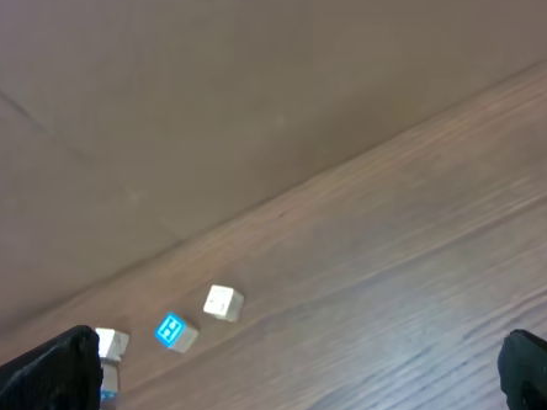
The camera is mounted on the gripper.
Estimate how far from the lens the blue-framed cube seen at [174, 333] is. Report lengths in cm. Round it. Write numbers in words. Forty-four centimetres.
the blue-framed cube seen at [174, 333], width
Report lengths in cm. Round it. Write numbers in words. Four centimetres.
Estimate the camera's range to the pale wooden cube seen at [223, 301]. Report lengths in cm. Round it. Write numbers in words. Forty-five centimetres.
how wide would u say the pale wooden cube seen at [223, 301] is
Report lengths in cm. Round it. Write numbers in words. Four centimetres.
